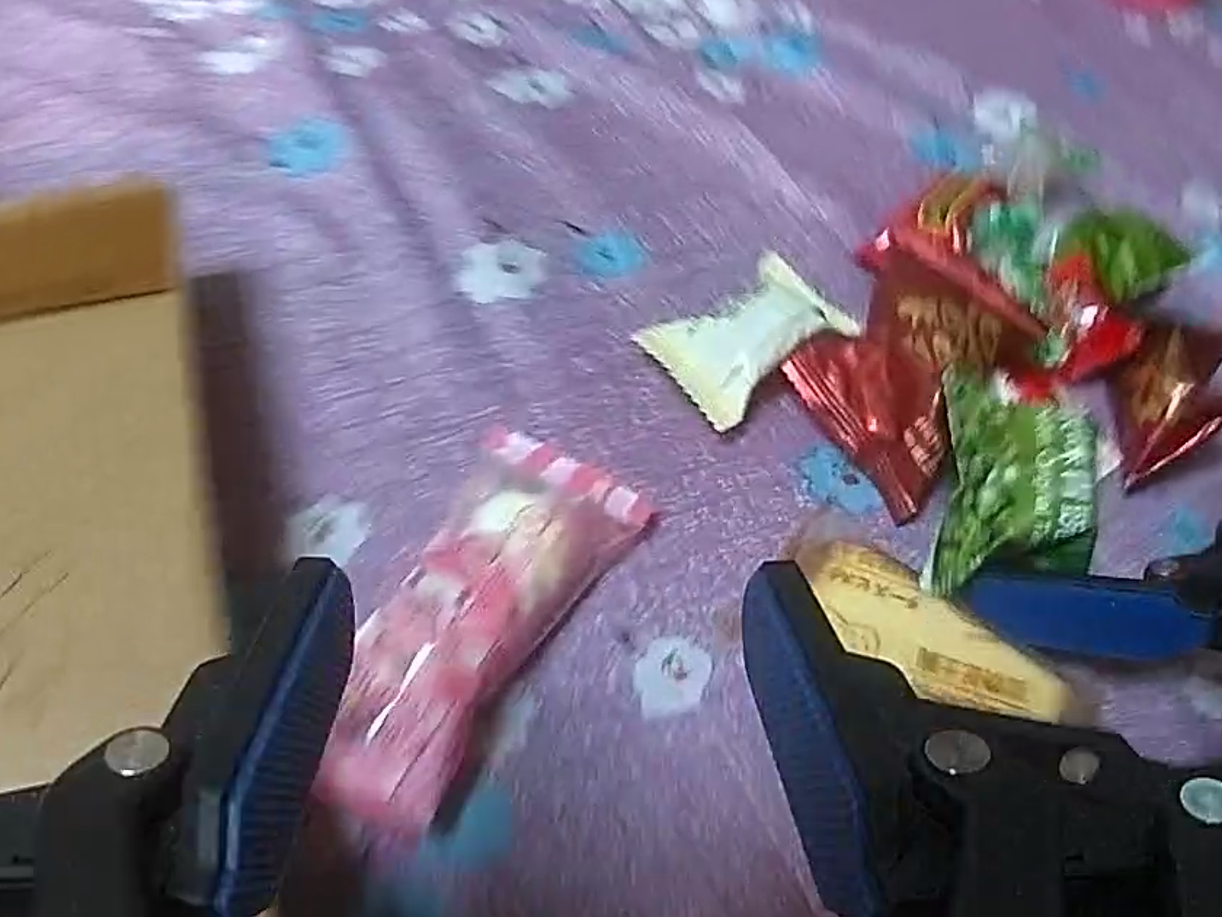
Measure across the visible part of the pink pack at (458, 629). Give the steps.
Real size ≈ 2.9 cm
Opposite edges: (397, 588), (517, 670)
Size in the image = √((517 − 397)² + (670 − 588)²) = 145 px
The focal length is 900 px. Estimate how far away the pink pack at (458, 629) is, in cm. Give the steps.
Distance from the camera = focal length × real size ÷ size in the image = 900 × 2.9 ÷ 145 = 18.0 cm
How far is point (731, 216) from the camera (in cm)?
27.1
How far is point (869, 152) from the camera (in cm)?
29.6
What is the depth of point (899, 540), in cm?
20.1
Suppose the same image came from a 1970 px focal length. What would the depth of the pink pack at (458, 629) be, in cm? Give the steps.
Distance from the camera = focal length × real size ÷ size in the image = 1970 × 2.9 ÷ 145 = 39.4 cm
